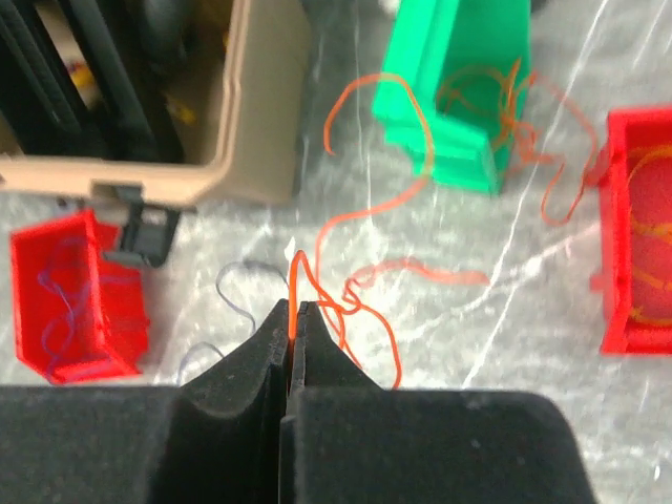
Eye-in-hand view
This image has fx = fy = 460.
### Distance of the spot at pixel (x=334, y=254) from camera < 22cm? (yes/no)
No.

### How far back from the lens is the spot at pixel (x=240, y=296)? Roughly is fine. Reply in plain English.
It's 49cm away.

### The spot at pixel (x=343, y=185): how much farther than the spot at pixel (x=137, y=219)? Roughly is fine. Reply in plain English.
9cm.

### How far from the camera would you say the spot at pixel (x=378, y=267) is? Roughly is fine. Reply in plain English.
45cm from the camera.

